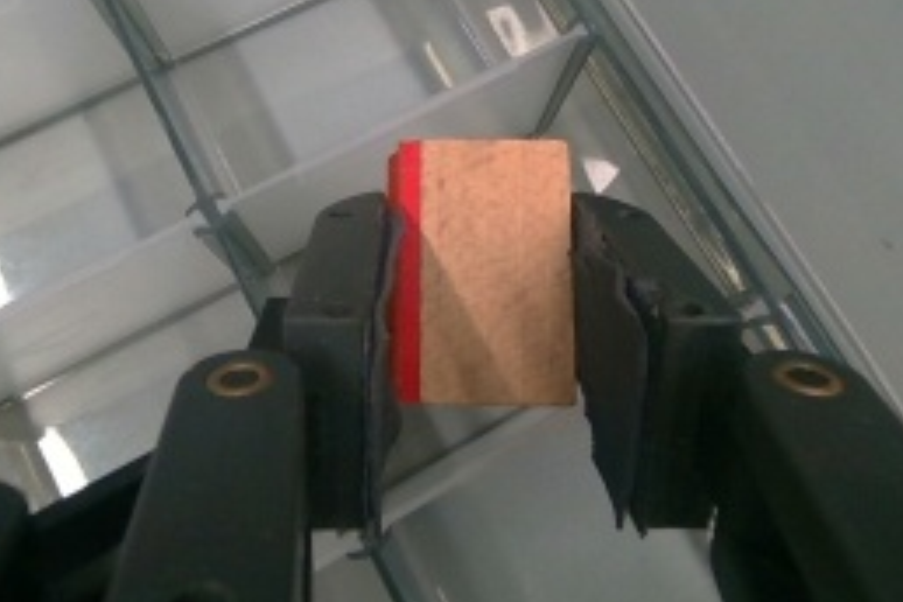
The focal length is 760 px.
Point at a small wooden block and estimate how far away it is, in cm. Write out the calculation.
Location: (484, 271)
Edge pixels: (481, 141), (481, 404)
Apparent span = 404 − 141 = 263 px
Real span ≈ 3.1 cm
Depth = focal length × real span ÷ apparent span = 760 × 3.1 ÷ 263 = 9.0 cm
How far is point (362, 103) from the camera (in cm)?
15.7
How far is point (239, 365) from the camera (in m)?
0.070
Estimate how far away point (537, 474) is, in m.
0.139
